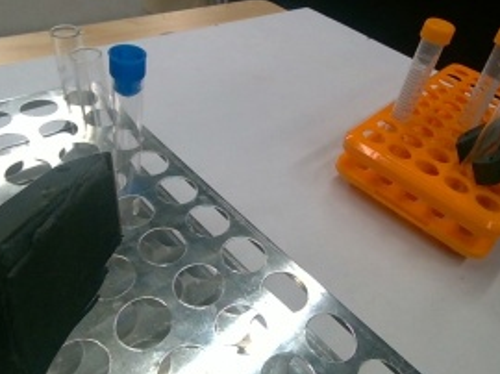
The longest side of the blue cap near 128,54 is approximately 2.2cm.
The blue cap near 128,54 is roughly 1.5cm across.
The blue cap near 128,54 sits 17.7cm from the camera.
